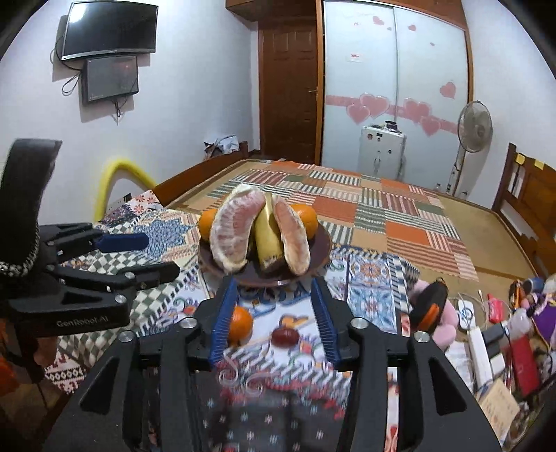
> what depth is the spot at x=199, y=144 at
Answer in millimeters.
About 1856 millimeters.
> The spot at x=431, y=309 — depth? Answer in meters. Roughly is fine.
About 0.29 meters.
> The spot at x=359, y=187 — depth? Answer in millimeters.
About 1035 millimeters.
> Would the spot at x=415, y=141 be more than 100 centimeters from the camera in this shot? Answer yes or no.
Yes.
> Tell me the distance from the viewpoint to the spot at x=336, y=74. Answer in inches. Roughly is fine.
About 62 inches.
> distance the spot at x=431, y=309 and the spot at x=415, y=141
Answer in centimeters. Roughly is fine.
About 194 centimeters.
